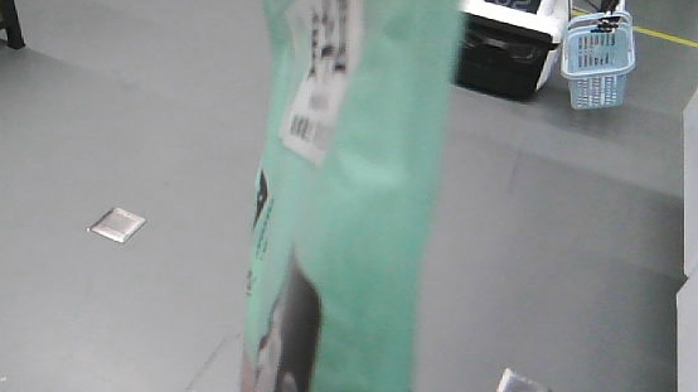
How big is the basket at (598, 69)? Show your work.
Physical size ≈ 31.7 cm
Edges: (595, 14), (601, 107)
Size in pixels = √((601 - 595)² + (107 - 14)²) = 93 px
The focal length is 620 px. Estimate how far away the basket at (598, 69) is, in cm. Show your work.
Distance = focal length · physical size / size in pixels = 620 · 31.7 / 93 = 211.3 cm
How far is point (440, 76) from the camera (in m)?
0.077
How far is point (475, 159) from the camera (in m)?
2.126
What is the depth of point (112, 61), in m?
2.385
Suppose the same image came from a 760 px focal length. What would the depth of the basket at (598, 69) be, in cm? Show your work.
Distance = focal length · physical size / size in pixels = 760 · 31.7 / 93 = 259.1 cm
